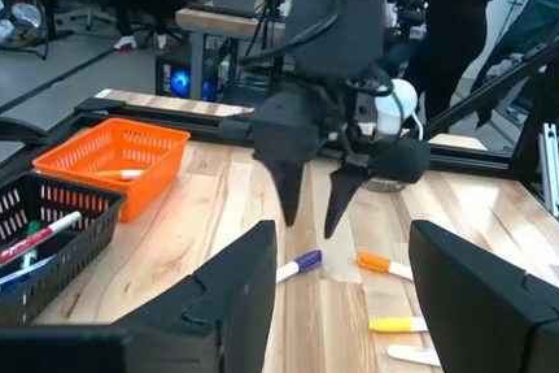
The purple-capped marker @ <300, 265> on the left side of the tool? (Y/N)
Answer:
Y
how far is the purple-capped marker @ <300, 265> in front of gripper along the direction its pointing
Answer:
26.7 centimeters
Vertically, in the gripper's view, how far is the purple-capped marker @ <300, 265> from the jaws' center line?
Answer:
18.0 centimeters down
